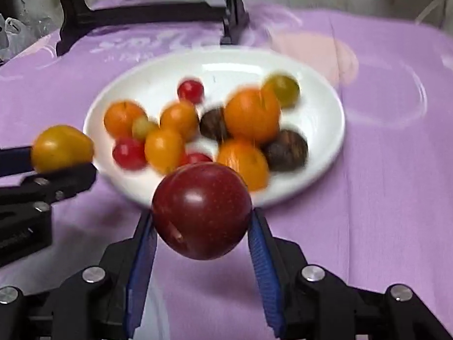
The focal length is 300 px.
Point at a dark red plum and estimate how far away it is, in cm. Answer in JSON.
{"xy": [202, 211], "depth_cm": 10.3}
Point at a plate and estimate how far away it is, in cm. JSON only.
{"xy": [325, 110], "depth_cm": 28.5}
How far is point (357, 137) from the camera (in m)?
0.27
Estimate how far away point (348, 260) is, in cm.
18.4
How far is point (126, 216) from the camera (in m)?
0.24
